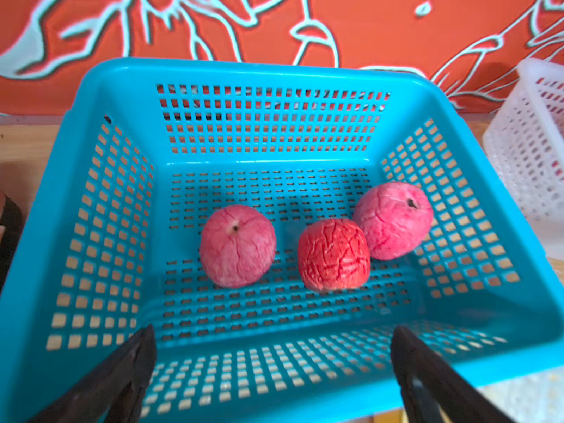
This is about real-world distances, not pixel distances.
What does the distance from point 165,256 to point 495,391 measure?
31.1 centimetres

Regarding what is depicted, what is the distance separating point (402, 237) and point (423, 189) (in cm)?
7.7

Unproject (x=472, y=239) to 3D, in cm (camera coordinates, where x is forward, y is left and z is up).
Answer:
(22.7, -17.6, -2.4)

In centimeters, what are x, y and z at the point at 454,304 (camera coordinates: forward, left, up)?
(23.7, -16.6, -8.3)

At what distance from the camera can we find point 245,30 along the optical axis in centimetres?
26.8

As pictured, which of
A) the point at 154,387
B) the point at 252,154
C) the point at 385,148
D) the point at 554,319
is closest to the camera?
the point at 154,387

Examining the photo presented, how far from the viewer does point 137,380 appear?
8.5 centimetres

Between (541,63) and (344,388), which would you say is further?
(541,63)

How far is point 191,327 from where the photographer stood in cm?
21.6

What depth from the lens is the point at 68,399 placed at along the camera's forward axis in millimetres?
61

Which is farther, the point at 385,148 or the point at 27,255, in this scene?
the point at 385,148

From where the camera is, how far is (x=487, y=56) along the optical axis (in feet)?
1.21

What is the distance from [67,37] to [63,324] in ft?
0.89

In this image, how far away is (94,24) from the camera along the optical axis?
0.764 feet

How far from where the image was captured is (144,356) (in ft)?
0.29

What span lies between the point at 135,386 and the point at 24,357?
0.08 metres

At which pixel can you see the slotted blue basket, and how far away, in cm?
(261, 71), 22.7 cm

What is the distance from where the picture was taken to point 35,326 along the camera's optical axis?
0.12 m
